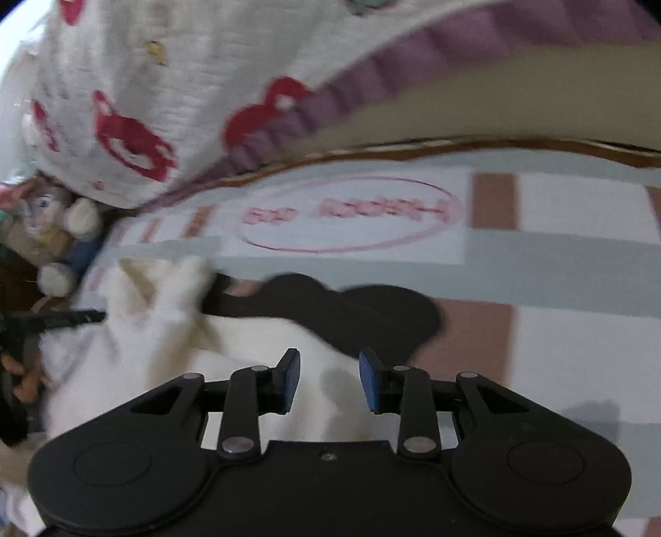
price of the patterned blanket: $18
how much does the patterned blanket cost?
the patterned blanket costs $18.
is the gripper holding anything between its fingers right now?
no, it's empty
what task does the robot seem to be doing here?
it looks like it's reaching for the soft cloth items on the bed, maybe to pick them up or tidy them.
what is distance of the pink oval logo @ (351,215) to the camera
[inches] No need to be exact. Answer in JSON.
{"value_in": 12}
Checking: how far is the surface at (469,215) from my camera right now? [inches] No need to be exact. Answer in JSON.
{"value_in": 9}
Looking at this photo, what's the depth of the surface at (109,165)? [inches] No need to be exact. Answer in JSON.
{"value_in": 22}
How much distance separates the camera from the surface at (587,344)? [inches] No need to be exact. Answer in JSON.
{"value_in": 6}
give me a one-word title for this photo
bedding
